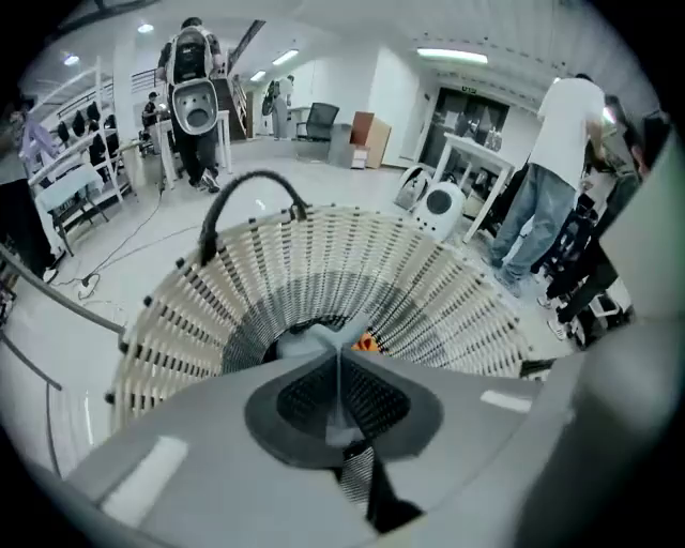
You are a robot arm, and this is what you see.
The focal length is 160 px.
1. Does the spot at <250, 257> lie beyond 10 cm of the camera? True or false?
True.
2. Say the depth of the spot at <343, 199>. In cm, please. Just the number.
137.8
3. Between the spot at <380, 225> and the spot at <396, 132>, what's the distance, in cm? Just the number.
409.2
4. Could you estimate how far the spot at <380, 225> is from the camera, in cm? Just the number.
27.5
